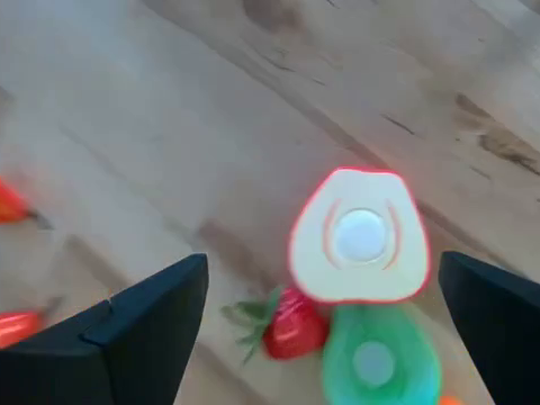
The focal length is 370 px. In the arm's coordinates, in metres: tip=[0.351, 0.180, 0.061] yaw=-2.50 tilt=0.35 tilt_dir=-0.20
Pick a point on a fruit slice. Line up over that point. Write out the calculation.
Fruit slice: at (358, 243)
Going straight down, the gripper lands at: (344, 240)
Gap right in the picture ≈ 0.005 m
Gap up in the picture ≈ -0.001 m
Picture right, in the arm's axes = (cos(yaw), sin(yaw)) = (cos(-2.50), sin(-2.50)) = (-0.801, -0.598)
Picture up, in the arm's axes = (-sin(yaw), cos(yaw)) = (0.598, -0.801)
Move = gap right · picture right + gap up · picture up = 0.005 · (-0.801, -0.598) + (-0.001) · (0.598, -0.801) = (-0.005, -0.002) m
Goal = tip + move = (0.351, 0.180) + (-0.005, -0.002) = (0.346, 0.178) m
Distance to move = √((-0.005)² + (-0.002)²) = 0.005 m
Already lined up (within 0.02 m)? 0.005 < 0.02, so yes
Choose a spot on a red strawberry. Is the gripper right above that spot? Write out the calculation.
Red strawberry: at (285, 321)
Going straight down, the gripper lands at: (344, 240)
Gap right in the picture ≈ -0.025 m
Gap up in the picture ≈ -0.037 m
Picture right, in the arm's axes = (cos(yaw), sin(yaw)) = (cos(-2.50), sin(-2.50)) = (-0.801, -0.598)
Picture up, in the arm's axes = (-sin(yaw), cos(yaw)) = (0.598, -0.801)
Move = gap right · picture right + gap up · picture up = -0.025 · (-0.801, -0.598) + (-0.037) · (0.598, -0.801) = (-0.002, 0.045) m
Goal = tip + move = (0.351, 0.180) + (-0.002, 0.045) = (0.349, 0.225) m
Distance to move = √((-0.002)² + 0.045²) = 0.045 m
Lined up (within 0.02 m)? 0.045 ≥ 0.02, so no
